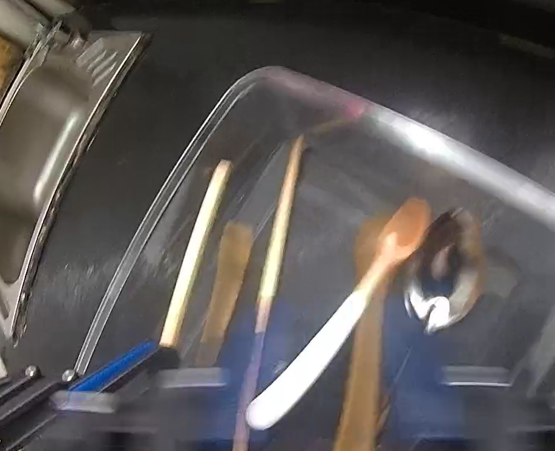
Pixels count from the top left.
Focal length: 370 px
I'd like the distance from the camera to pixel (542, 143). Roughly is fine. Write numbers in words.
Answer:
Sixteen centimetres
Let me know the depth of the metal spoon located at (445, 285). Roughly is fine. Write numbers in words.
Answer:
Fifteen centimetres
Is the gap between the camera and pixel (103, 188) smaller than 60 centimetres?
Answer:
Yes
What's the straight distance from pixel (259, 22) over to the metal spoon located at (445, 285)? Roughly is fine. Write numbers in words.
Answer:
Twenty-five centimetres
From where the camera stands, is pixel (101, 58) or pixel (512, 338) closer?
Answer:
Pixel (512, 338)
Am I right that pixel (259, 22) is closer to the camera than pixel (272, 286), or not?
Answer:
No
